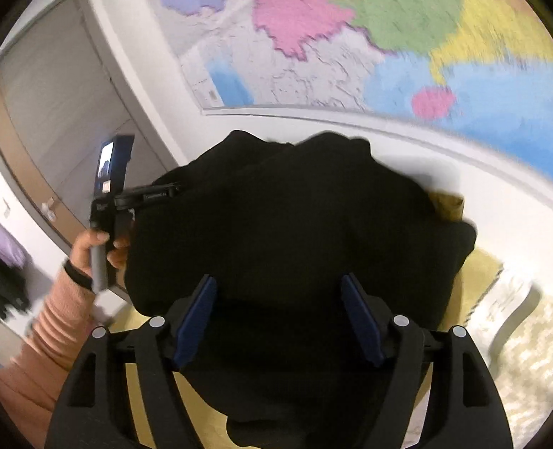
Question: What is the depth value of the point at 173,178, in metres? Round it.
Answer: 0.28

Question: Estimate the distance from the camera to the point at 361,50. Use metres. Round it.
Answer: 0.12

Question: Does the point at 312,124 fall at a range of less than 0.4 m from the camera? (Y/N)
Answer: Y

Question: what depth is the point at 449,143 at
Use metres. Round it.
Answer: 0.12

Question: How much further from the lens than the point at 431,101 is the point at 432,204, in metres? Round it.
Answer: 0.05

Question: Camera-to-point at 373,226 range, in metres? Round it.
Answer: 0.14

Question: How far is the point at 449,143 to the point at 312,124, in metres? Round it.
Answer: 0.15

